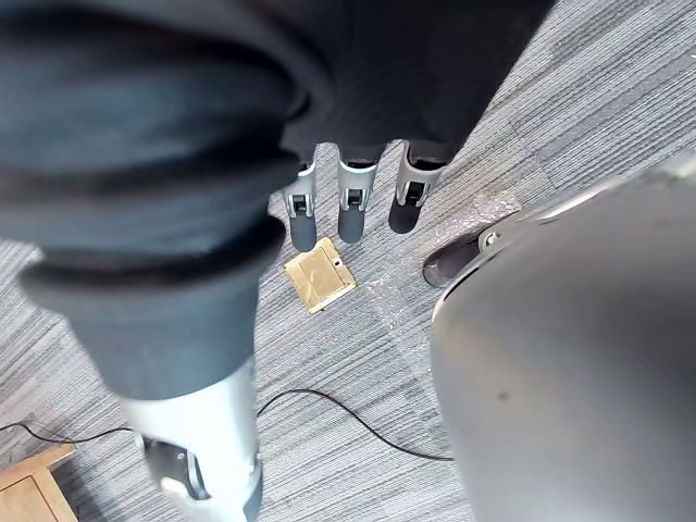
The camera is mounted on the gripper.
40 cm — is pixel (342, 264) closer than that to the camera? No.
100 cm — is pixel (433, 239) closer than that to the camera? Yes.
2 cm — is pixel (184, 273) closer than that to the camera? No.
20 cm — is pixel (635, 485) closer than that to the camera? Yes.
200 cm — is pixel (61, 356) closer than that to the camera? Yes.
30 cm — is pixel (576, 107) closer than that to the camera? No.
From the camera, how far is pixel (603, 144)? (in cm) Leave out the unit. 49.8
